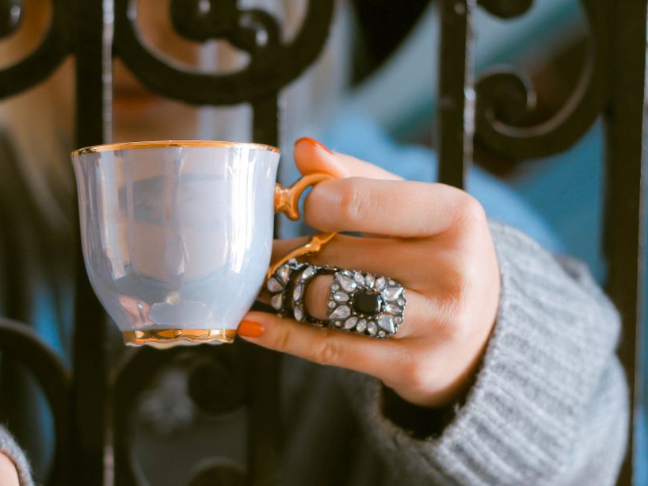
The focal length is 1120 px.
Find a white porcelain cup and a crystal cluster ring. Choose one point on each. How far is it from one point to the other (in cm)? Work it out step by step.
White porcelain cup: at (181, 232), depth: about 43.0 cm
Crystal cluster ring: at (343, 300), depth: about 45.9 cm
Difference across the image: about 7.0 cm
Depth difference = 45.9 - 43.0 = 2.9 cm
Straight-line distance = sqrt(difference across the image^2 + depth difference^2) = sqrt(7.0^2 + 2.9^2) = 7.6 cm
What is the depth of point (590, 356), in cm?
56.0
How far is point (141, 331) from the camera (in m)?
0.455
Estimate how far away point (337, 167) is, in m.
0.475
